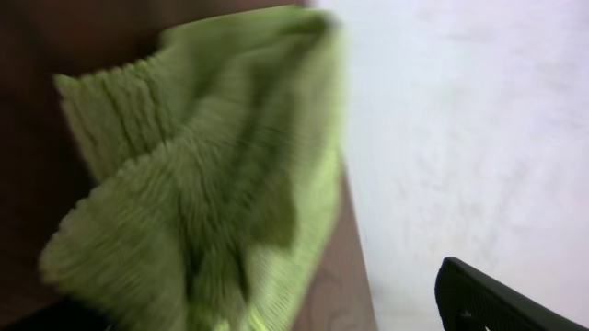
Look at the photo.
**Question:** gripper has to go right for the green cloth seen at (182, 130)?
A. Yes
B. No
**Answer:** B

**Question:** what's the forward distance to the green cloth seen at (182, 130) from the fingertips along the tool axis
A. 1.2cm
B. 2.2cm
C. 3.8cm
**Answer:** C

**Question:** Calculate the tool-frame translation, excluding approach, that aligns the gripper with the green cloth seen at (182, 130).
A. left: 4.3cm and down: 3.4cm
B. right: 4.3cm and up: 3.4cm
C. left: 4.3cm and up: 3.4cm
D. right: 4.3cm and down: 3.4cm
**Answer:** C

